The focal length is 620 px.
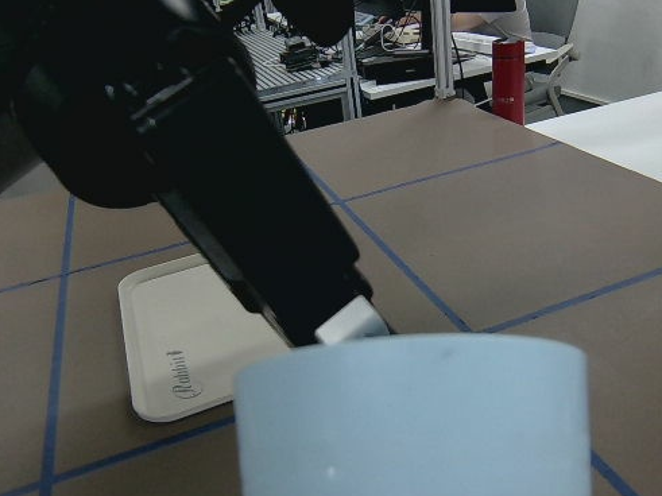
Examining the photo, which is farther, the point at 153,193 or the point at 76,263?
the point at 76,263

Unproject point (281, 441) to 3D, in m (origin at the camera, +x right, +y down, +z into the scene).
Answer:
(-0.009, 0.035, 0.113)

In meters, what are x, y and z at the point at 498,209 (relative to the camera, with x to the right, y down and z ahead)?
(0.230, -0.053, 0.850)

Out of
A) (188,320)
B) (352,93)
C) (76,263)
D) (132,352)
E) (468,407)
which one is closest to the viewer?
(468,407)

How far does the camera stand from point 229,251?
204 millimetres

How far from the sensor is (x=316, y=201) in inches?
8.22

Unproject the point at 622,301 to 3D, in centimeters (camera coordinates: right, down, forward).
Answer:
(29.6, 5.4, 61.8)

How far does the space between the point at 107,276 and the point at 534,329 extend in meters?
0.56

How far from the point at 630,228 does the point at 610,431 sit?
36.0 cm

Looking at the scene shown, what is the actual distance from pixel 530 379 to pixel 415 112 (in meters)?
1.26

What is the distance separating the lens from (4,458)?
55.4cm

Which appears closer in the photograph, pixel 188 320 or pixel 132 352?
pixel 132 352

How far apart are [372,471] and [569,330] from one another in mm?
538

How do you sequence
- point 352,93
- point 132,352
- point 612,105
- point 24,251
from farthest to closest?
point 352,93
point 612,105
point 24,251
point 132,352

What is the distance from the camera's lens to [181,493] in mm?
484

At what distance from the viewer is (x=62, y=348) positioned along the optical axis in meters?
0.70

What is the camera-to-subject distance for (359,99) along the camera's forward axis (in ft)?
6.54

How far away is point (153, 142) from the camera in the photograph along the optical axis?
0.19m

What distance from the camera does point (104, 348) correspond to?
688mm

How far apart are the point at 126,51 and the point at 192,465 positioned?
0.39m

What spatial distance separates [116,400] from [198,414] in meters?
0.09

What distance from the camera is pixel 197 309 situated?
2.399ft

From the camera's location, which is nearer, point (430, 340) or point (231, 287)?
point (430, 340)
